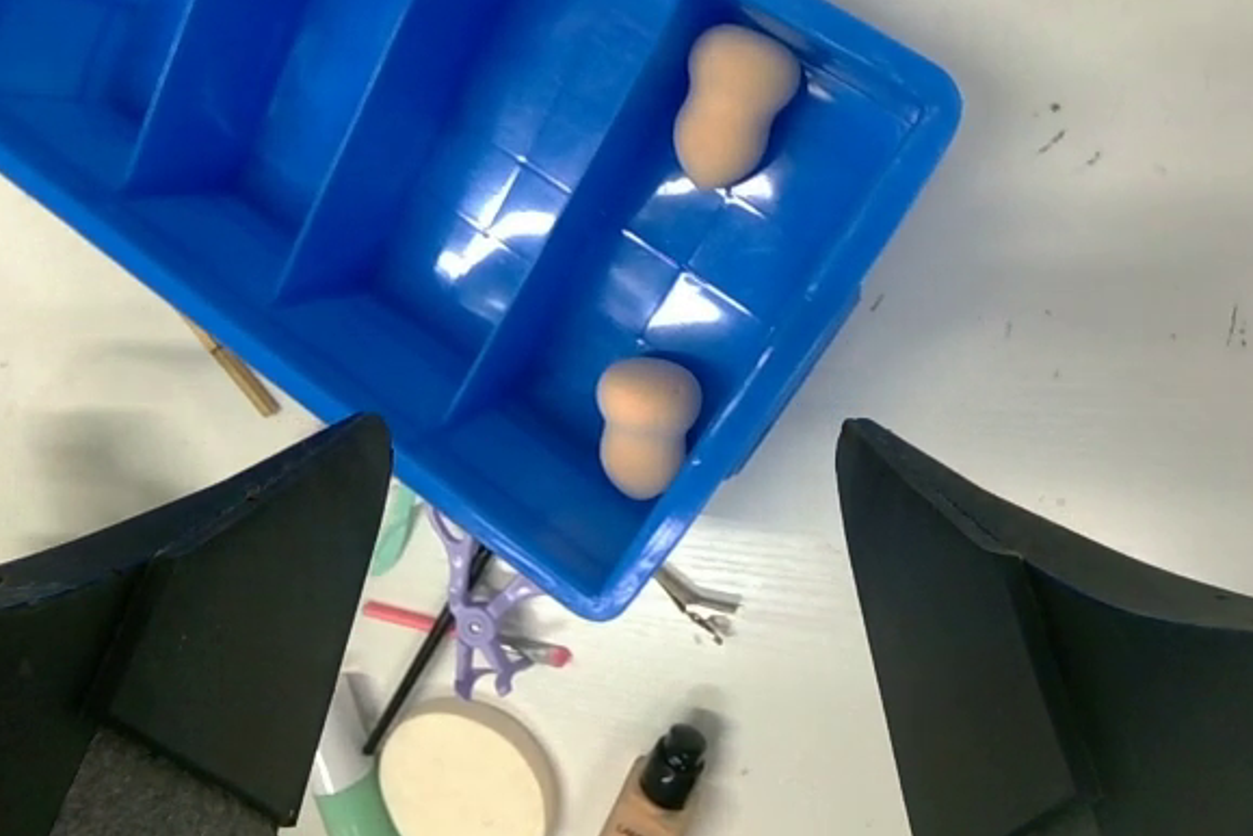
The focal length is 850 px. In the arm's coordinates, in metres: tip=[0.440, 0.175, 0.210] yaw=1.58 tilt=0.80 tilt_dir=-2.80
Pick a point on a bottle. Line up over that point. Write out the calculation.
Bottle: at (650, 819)
Going straight down, the gripper lands at: (783, 319)
Gap right in the image ~ -0.047 m
Gap up in the image ~ -0.207 m
Image right, in the arm's axes = (cos(yaw), sin(yaw)) = (cos(1.58), sin(1.58)) = (-0.009, 1.000)
Image up, in the arm's axes = (-sin(yaw), cos(yaw)) = (-1.000, -0.009)
Move = gap right * image right + gap up * image up = -0.047 * (-0.009, 1.000) + (-0.207) * (-1.000, -0.009) = (0.207, -0.045) m
Target = tip + move = (0.440, 0.175) + (0.207, -0.045) = (0.647, 0.130) m
Distance to move = sqrt(0.207**2 + (-0.045)**2) = 0.212 m
Lined up before the move (within 0.02 m)? 0.212 >= 0.02, so no
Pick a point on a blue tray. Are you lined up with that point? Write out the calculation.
Blue tray: at (343, 72)
Going straight down, the gripper lands at: (783, 319)
Gap right in the image ~ -0.189 m
Gap up in the image ~ 0.100 m
Image right, in the arm's axes = (cos(yaw), sin(yaw)) = (cos(1.58), sin(1.58)) = (-0.009, 1.000)
Image up, in the arm's axes = (-sin(yaw), cos(yaw)) = (-1.000, -0.009)
Move = gap right * image right + gap up * image up = -0.189 * (-0.009, 1.000) + 0.100 * (-1.000, -0.009) = (-0.098, -0.190) m
Target = tip + move = (0.440, 0.175) + (-0.098, -0.190) = (0.342, -0.015) m
Distance to move = sqrt((-0.098)**2 + (-0.190)**2) = 0.214 m
Lined up (within 0.02 m)? 0.214 >= 0.02, so no
